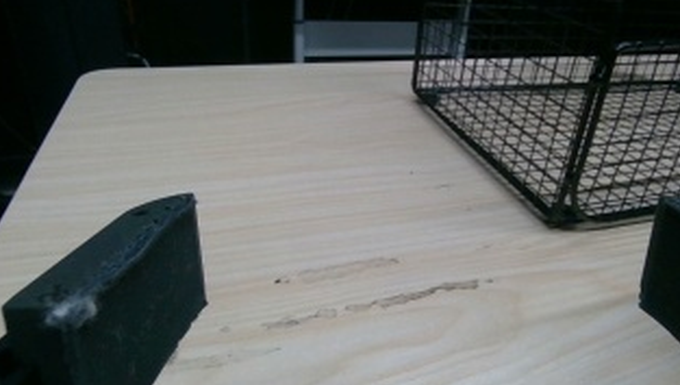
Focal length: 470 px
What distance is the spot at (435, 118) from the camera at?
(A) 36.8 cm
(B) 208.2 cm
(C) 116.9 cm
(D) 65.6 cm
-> (A) 36.8 cm
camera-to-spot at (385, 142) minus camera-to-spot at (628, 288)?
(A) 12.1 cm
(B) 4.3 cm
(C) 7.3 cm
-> (A) 12.1 cm
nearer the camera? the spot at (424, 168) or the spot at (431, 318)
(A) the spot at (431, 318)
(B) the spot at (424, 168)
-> (A) the spot at (431, 318)
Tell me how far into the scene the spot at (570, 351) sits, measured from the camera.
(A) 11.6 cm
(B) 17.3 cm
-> (B) 17.3 cm
